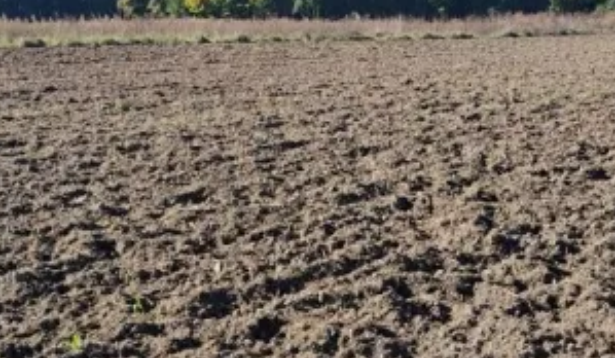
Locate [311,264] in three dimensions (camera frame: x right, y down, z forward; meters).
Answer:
(0.03, 0.67, 7.95)

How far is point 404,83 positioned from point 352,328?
41.4 feet

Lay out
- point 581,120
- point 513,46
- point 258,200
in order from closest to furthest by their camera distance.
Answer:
point 258,200, point 581,120, point 513,46

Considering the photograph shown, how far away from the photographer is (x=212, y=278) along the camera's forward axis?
776 cm

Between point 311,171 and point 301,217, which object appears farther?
point 311,171

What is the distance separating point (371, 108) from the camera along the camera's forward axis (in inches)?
619

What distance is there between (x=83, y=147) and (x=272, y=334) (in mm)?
6453

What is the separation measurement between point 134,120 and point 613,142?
664 cm

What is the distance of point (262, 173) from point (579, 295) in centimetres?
469

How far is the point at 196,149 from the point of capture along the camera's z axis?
40.6ft

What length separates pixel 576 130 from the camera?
43.1 feet

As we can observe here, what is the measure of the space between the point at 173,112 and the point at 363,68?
24.7ft

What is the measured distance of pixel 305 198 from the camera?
391 inches

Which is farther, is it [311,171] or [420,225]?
[311,171]

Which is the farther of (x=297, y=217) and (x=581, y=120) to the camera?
(x=581, y=120)

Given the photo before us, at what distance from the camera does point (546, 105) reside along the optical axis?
15.4m

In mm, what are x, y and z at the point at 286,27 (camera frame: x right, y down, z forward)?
(-629, -4762, 32631)

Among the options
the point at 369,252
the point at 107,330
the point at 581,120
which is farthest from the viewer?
the point at 581,120

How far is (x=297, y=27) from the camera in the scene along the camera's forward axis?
32.6 metres

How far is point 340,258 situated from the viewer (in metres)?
8.10

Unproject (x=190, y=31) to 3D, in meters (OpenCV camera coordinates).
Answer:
(-3.40, -4.26, 30.19)

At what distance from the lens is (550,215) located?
909 centimetres

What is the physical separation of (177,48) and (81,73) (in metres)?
6.36
